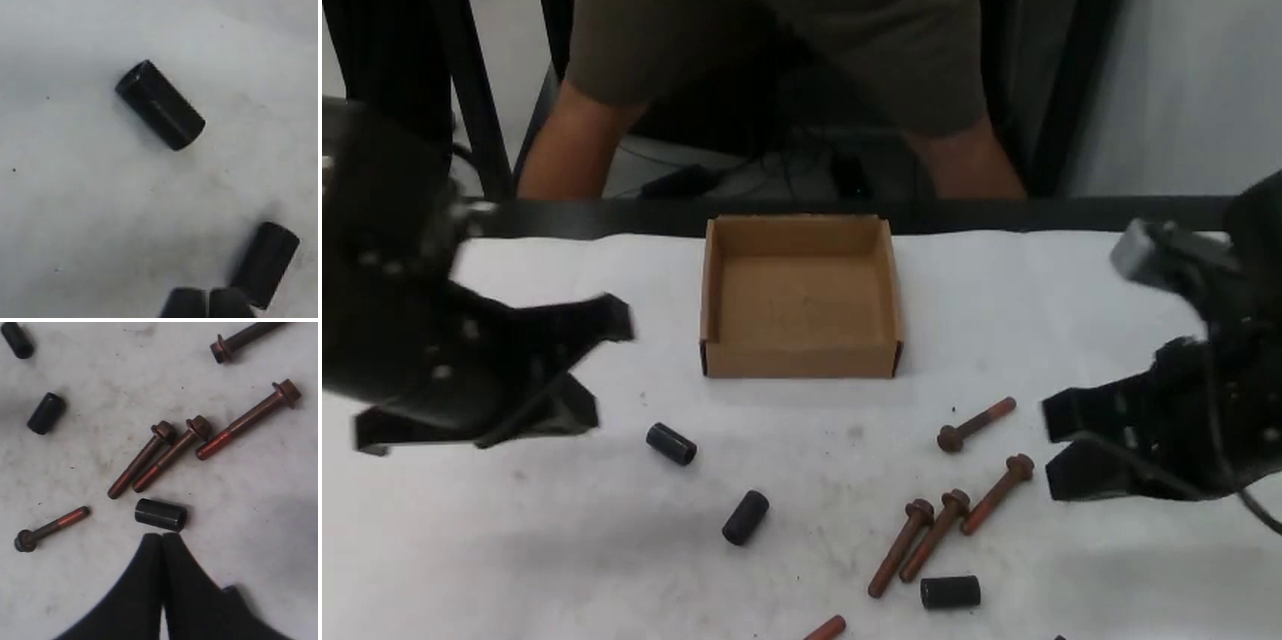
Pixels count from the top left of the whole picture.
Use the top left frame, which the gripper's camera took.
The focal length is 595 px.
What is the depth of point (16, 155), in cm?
21.4
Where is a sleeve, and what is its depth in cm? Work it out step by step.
Pixel: (265, 262)
Opposite edges: (243, 254), (283, 274)
Span in pixels = √((283 - 243)² + (274 - 254)²) = 45 px
Real span ≈ 1.9 cm
Distance from the camera = focal length × real span / span in pixels = 595 × 1.9 / 45 = 25.1 cm
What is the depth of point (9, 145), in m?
0.213
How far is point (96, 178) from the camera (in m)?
0.228
